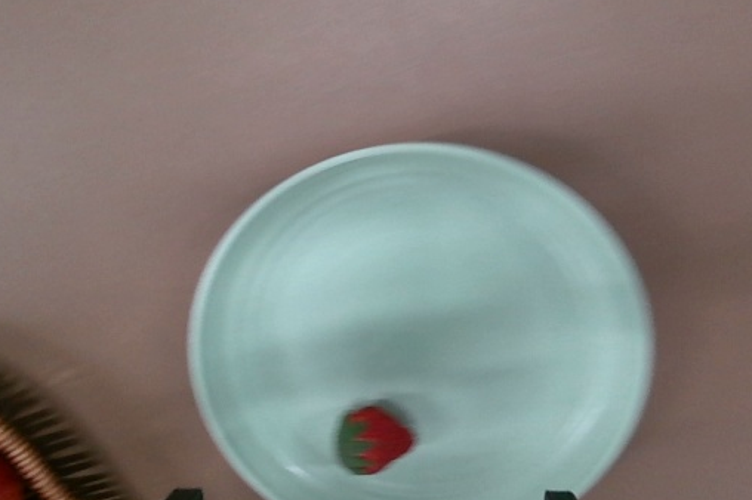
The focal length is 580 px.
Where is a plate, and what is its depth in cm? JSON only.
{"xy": [431, 280], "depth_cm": 25.6}
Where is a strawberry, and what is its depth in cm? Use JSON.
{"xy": [375, 438], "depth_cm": 26.0}
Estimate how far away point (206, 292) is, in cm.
24.2
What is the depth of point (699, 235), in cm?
25.1
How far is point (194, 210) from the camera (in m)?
0.253
